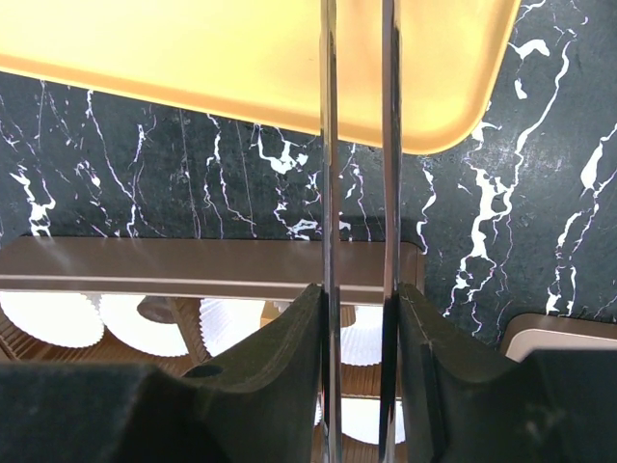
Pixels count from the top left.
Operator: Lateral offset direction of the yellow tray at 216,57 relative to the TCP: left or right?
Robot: I'd say left.
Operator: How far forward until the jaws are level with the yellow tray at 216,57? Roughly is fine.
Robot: 14 cm along the approach axis.
